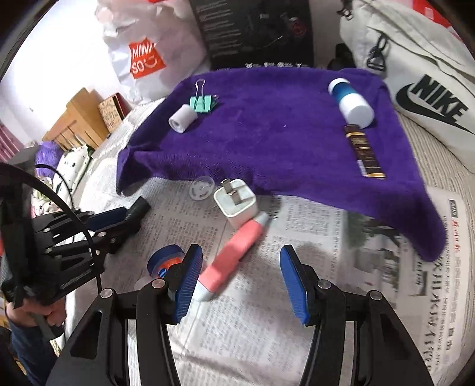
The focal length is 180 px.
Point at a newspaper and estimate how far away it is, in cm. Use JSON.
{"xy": [246, 337], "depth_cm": 10.6}
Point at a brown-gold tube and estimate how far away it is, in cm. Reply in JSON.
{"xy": [370, 168], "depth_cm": 13.5}
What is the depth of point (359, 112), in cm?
15.1
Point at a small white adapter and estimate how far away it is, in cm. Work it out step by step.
Location: (234, 199)
Edge pixels: (222, 182), (250, 219)
Apparent size = √((250 - 222)² + (219 - 182)²) = 46 px
Actual size ≈ 3.5 cm
Depth = focal length · actual size / apparent size = 180 · 3.5 / 46 = 13.7 cm
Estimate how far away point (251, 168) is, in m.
0.14
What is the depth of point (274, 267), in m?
0.13
